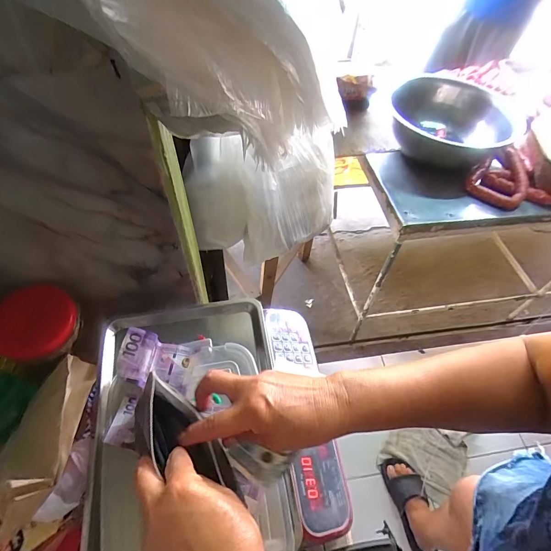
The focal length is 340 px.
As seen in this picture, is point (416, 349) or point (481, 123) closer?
point (481, 123)

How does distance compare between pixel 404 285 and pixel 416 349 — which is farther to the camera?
pixel 404 285

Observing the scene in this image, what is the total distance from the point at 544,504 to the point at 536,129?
1.164 metres

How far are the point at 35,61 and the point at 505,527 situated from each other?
2.396 ft

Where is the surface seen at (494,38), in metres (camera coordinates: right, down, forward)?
(1.114, -1.204, 1.739)

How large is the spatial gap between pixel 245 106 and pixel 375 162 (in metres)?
0.793

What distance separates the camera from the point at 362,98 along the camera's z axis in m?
0.867

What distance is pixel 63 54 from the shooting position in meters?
0.255

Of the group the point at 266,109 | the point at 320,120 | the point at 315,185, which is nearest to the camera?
the point at 266,109

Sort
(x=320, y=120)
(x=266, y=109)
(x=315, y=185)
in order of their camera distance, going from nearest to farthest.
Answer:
(x=266, y=109)
(x=320, y=120)
(x=315, y=185)

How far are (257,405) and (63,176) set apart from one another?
294 millimetres

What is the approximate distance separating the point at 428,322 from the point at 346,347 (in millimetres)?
413

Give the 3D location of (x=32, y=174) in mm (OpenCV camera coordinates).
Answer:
(-240, -100, 338)

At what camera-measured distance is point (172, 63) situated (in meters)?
0.188

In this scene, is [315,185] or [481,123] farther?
[481,123]

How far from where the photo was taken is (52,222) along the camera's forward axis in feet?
1.296

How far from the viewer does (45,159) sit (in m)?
0.327

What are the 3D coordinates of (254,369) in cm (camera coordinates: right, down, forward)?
(-3.0, 13.3, 48.2)

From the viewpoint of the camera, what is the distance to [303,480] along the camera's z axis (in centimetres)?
45.1

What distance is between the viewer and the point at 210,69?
0.197 metres

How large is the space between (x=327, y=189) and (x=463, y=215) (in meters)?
0.448

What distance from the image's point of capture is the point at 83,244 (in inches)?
17.07

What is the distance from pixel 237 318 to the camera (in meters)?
0.539
